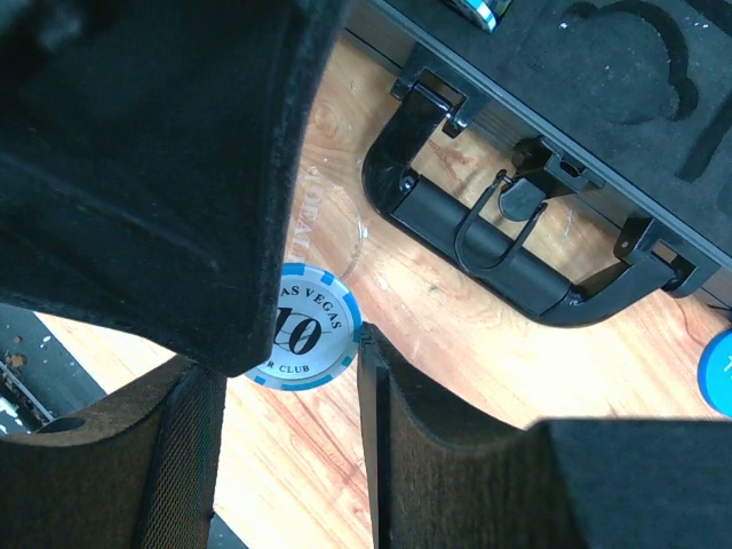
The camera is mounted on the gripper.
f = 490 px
Work out how far point (655, 341) is from the camera's viewpoint. Tell me briefly.
Depth: 275 mm.

Quick check: how far is point (508, 493) from point (243, 181)? Tell me briefly.
54 mm or so.

How far from point (148, 464) is point (68, 267)? Tell me briefly.
Best guess: 35 mm.

Which one is less deep in the scene, point (508, 493) or point (68, 267)? Tell me briefly.
Going with point (508, 493).

camera distance: point (77, 253) less than point (420, 122)? Write 1 for yes and 0 for no.
1

Point (148, 464) is how far from the camera? Tell me briefly.
Approximately 74 mm.

